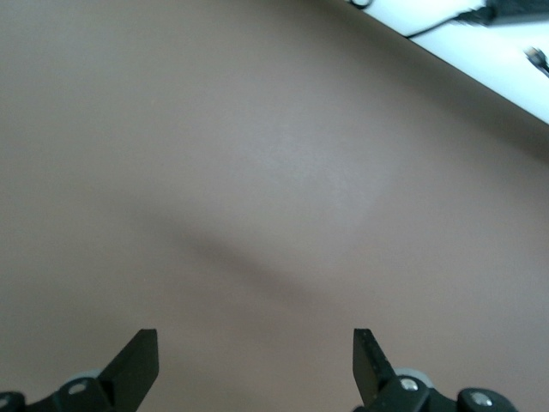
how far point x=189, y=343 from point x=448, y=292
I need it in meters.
roughly 0.431 m

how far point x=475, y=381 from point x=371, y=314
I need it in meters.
roughly 0.210 m

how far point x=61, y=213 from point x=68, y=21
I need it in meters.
roughly 0.300 m

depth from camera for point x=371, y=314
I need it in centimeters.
It's roughly 54.0 cm from the lens.

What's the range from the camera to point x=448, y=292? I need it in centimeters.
About 53.9 cm from the camera.

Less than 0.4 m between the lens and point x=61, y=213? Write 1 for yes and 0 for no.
0

